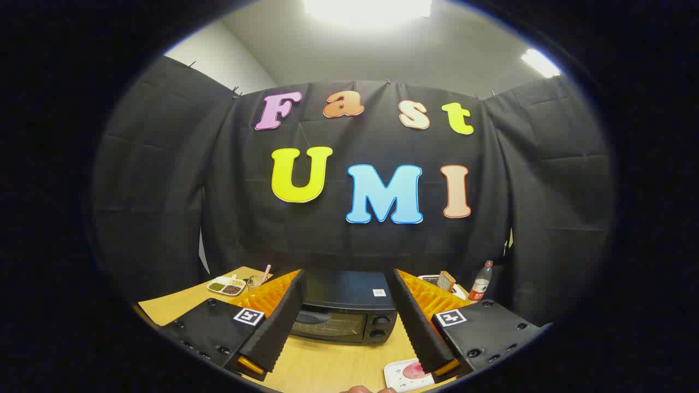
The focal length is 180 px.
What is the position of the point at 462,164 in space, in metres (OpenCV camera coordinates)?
(0.560, -0.209, 0.768)

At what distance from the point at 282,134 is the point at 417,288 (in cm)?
95.2

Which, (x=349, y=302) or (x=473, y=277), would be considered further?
(x=473, y=277)

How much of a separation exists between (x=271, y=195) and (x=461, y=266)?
3.443 ft

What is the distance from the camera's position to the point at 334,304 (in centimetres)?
31.0

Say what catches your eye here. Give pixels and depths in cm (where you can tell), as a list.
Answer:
- plastic bottle (481, 283): 44.3 cm
- white plate (407, 374)
- small wire basket (254, 281)
- divided white dish (226, 285): 47.8 cm
- black toaster oven (343, 310): 29.2 cm
- wooden table (322, 365)

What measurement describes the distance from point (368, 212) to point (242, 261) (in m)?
0.747

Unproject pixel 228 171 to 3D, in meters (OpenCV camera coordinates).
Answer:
(-0.720, -0.184, 0.802)

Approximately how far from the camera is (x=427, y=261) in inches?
28.91

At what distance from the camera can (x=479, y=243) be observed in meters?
0.712

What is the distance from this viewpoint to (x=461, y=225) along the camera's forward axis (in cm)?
74.0

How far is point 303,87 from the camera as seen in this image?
85.2cm

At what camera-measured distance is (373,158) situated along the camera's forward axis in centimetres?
78.6

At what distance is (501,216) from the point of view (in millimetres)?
700

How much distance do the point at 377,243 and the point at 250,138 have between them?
93.2 centimetres

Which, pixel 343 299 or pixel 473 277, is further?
pixel 473 277

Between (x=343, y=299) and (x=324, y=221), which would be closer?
(x=343, y=299)

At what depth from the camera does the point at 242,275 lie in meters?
0.656
